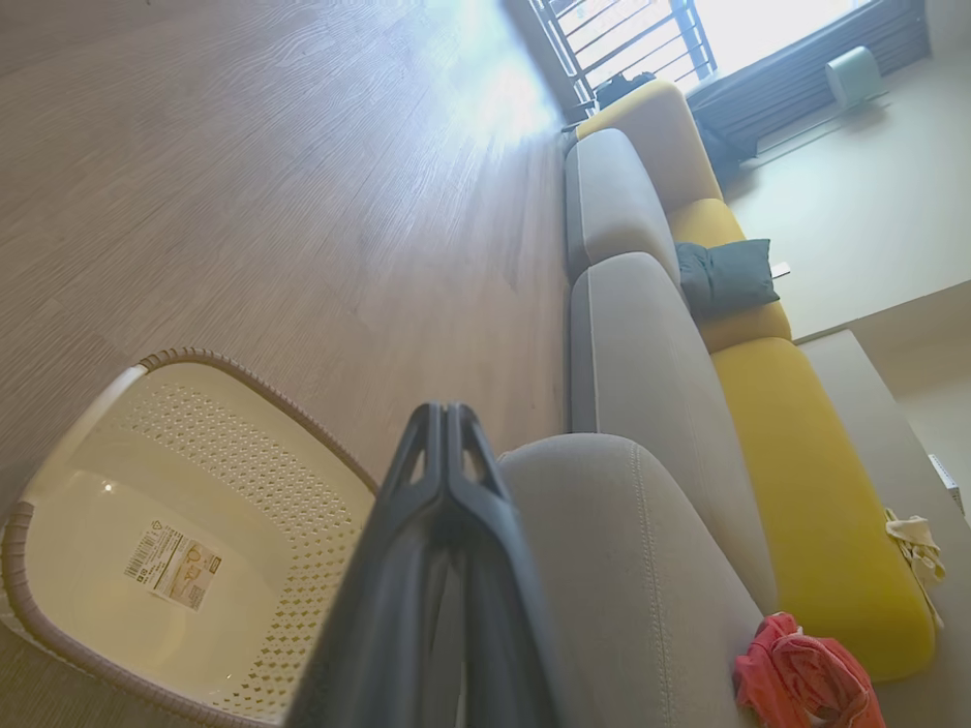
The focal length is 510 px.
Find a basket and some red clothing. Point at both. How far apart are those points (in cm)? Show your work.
Basket: at (174, 546), depth ≈ 47.4 cm
Red clothing: at (798, 675), depth ≈ 53.2 cm
Offset across the image ≈ 66.2 cm
Depth offset = 53.2 − 47.4 = 5.8 cm
Total distance = √(offset across the image² + depth offset²) = √(66.2² + 5.8²) = 66.5 cm
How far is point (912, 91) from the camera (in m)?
2.571
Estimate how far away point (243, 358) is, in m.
0.625
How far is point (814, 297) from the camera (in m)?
2.134
